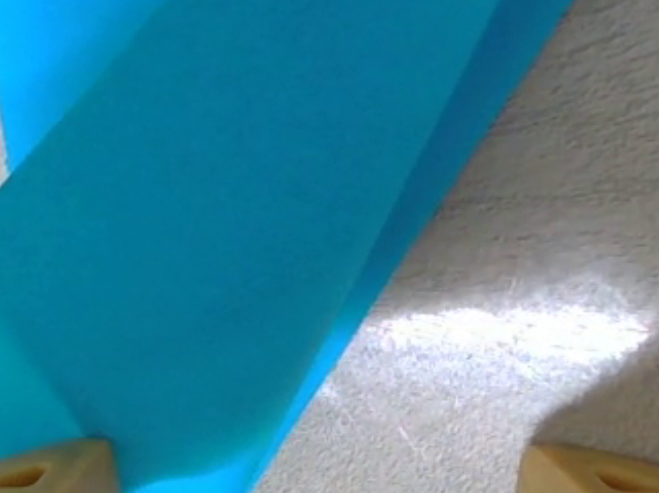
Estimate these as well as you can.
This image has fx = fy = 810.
The z-distance from the camera to the spot at pixel 543,376 is 8.7 cm.
The spot at pixel 235,116 lies at roughly 8.2 cm from the camera.
In this image, the depth of the spot at pixel 442,128 is roughly 7.8 cm.
Relative to the spot at pixel 653,72, the spot at pixel 417,286 is further back by 2.3 cm.
The spot at pixel 177,173 appears at a camera distance of 8.5 cm.
The estimated depth of the spot at pixel 450,313 from the camera is 8.9 cm.
